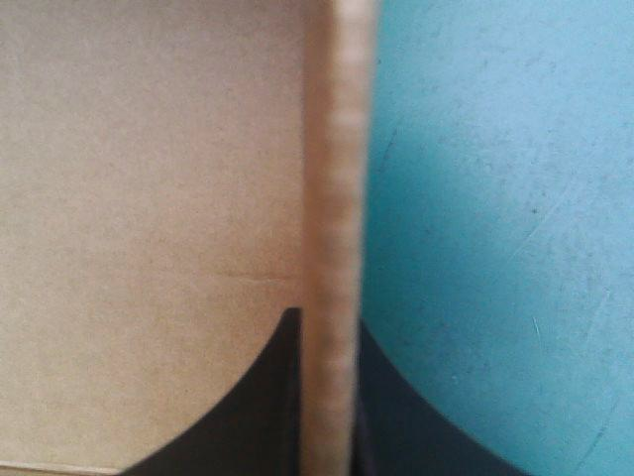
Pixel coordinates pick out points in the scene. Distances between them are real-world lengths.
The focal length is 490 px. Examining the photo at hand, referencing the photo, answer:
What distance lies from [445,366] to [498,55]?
0.16 meters

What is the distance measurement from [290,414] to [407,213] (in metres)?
0.19

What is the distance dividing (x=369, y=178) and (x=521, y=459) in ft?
0.52

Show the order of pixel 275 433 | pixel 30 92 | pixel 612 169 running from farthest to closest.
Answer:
pixel 612 169
pixel 30 92
pixel 275 433

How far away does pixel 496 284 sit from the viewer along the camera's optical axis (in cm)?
24.5

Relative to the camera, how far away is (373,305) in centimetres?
26.3

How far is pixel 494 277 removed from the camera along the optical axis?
24.5cm

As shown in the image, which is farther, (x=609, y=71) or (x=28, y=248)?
(x=609, y=71)

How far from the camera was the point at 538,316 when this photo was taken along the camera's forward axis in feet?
0.78

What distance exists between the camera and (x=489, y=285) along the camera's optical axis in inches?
9.68

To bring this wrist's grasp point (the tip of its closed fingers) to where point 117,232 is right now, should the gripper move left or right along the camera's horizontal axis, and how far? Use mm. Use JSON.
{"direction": "left", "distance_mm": 70}

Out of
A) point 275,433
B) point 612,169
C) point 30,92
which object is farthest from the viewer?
point 612,169

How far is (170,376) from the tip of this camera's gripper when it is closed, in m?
0.09

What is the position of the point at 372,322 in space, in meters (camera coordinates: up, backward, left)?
(-0.058, -0.263, -0.031)

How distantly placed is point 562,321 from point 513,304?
0.88 inches

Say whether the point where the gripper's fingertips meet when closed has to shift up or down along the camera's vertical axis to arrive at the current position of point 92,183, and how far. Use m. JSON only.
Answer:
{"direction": "up", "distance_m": 0.043}

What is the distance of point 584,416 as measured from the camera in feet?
0.76

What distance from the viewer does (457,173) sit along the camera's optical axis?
0.827 feet

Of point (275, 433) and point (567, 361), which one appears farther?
point (567, 361)

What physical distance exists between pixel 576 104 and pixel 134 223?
8.10 inches

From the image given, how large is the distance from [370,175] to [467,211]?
2.10 inches

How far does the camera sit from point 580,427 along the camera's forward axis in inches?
9.12

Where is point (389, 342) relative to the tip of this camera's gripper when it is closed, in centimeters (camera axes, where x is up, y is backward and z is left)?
(-3.5, -13.8, -3.8)

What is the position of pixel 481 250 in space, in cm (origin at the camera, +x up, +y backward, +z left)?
(-1.8, -24.7, -8.4)

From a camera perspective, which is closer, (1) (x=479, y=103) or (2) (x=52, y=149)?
(2) (x=52, y=149)

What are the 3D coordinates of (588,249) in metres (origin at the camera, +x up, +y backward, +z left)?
(-0.016, -0.233, -0.129)

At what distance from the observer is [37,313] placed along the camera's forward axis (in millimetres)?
182
